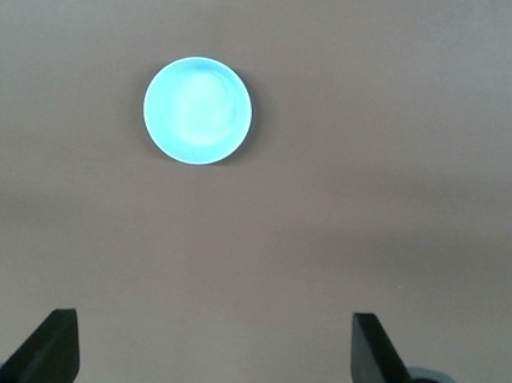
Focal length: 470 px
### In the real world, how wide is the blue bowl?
12.1 centimetres

